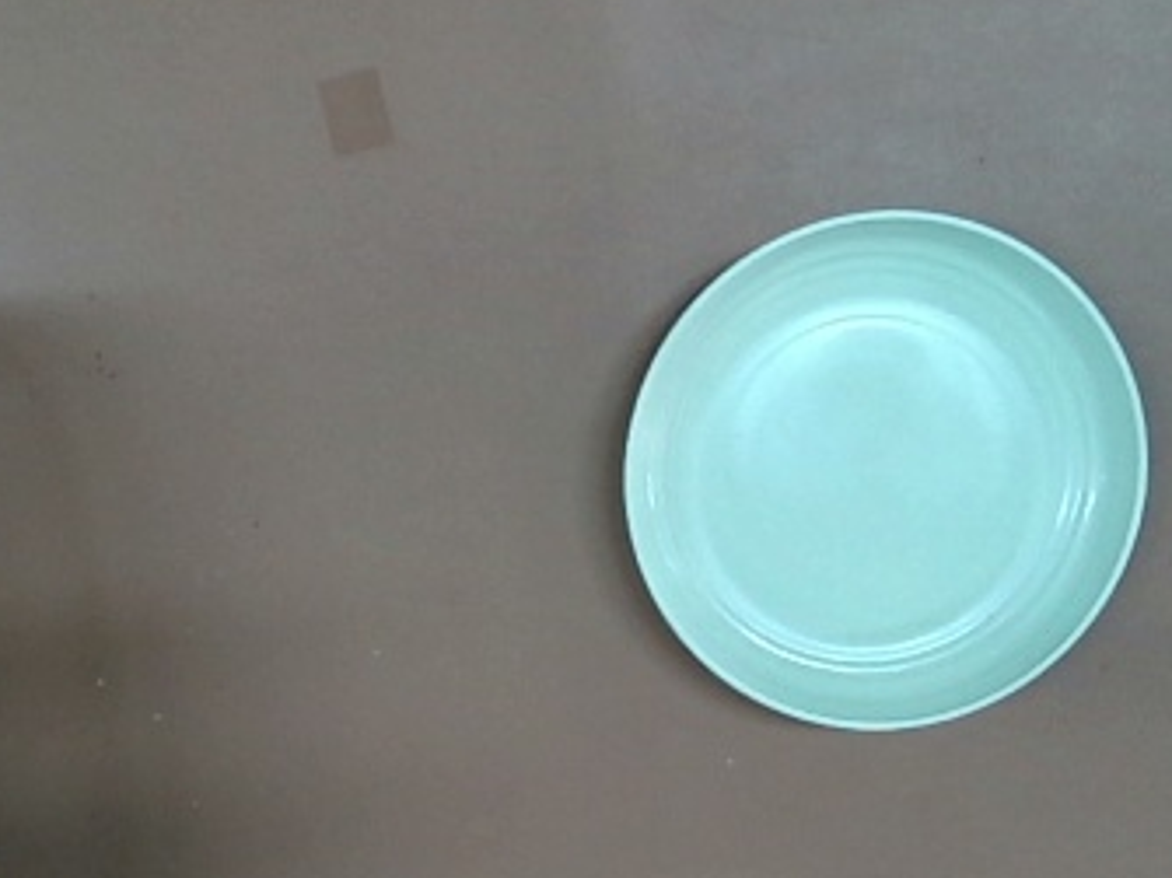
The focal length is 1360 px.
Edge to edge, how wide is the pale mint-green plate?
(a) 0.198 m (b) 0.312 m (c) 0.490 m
a
